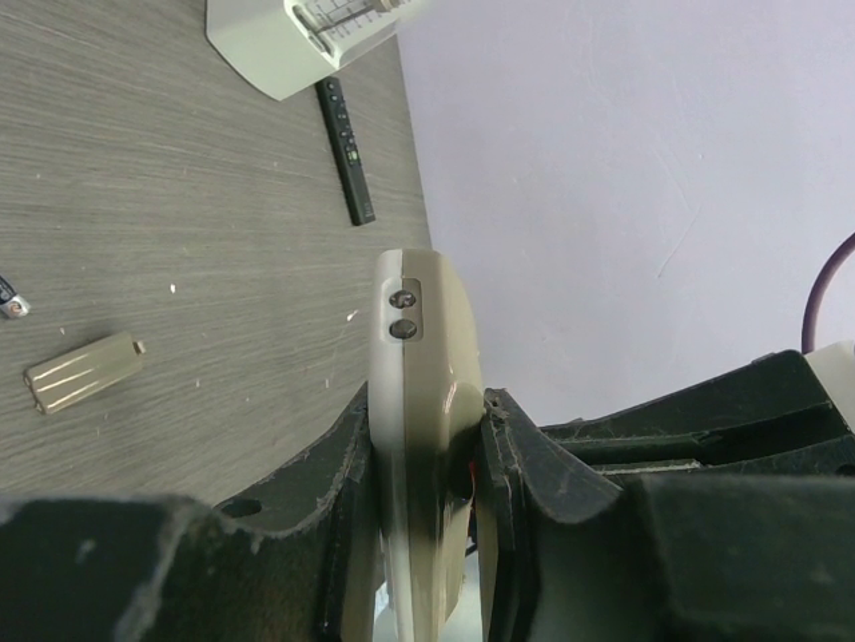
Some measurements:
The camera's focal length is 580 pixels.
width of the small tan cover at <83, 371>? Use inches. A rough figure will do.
1 inch
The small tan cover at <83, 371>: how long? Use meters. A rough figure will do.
0.06 meters
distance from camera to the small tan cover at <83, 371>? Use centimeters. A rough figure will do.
29 centimeters
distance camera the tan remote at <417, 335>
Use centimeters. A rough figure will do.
11 centimeters
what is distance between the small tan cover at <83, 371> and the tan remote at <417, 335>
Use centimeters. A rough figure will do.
26 centimeters
